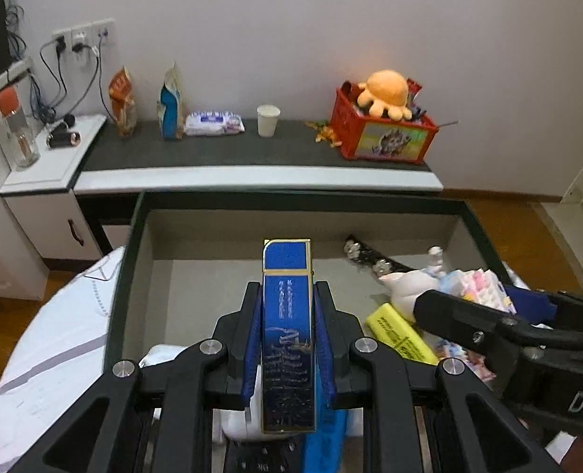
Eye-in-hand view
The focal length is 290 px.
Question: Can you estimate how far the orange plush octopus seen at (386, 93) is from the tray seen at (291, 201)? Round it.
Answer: 76cm

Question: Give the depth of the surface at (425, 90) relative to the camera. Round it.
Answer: 98cm

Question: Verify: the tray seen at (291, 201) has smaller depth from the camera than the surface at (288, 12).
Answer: yep

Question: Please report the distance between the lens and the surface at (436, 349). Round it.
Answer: 18cm

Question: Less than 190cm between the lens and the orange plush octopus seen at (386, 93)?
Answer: yep

